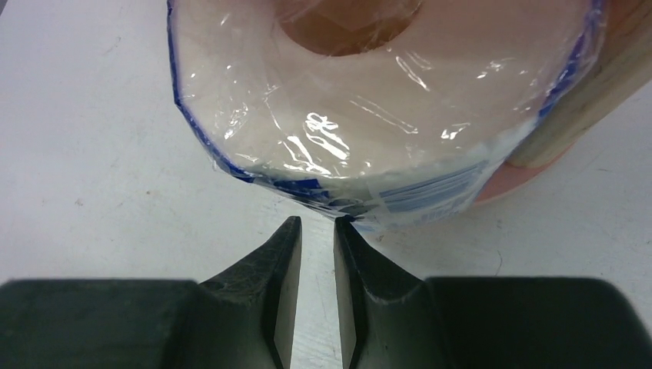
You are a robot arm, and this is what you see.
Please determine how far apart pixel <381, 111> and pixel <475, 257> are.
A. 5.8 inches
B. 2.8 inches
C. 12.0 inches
A
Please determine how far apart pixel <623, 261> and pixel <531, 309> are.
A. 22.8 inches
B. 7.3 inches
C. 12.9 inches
B
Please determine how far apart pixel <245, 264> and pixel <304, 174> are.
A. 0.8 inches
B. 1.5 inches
B
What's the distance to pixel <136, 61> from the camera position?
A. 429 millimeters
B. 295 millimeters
B
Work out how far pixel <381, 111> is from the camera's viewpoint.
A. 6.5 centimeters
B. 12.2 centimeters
A
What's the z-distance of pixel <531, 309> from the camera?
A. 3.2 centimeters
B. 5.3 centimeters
A
